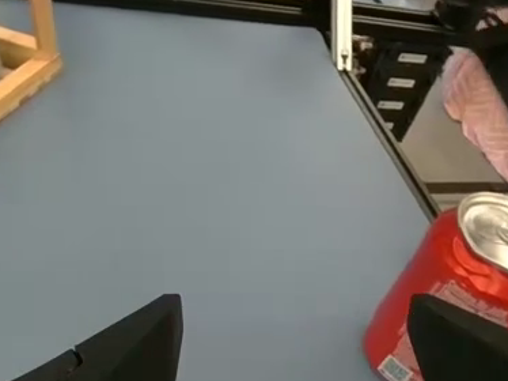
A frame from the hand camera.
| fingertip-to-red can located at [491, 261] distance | 12.9 centimetres |
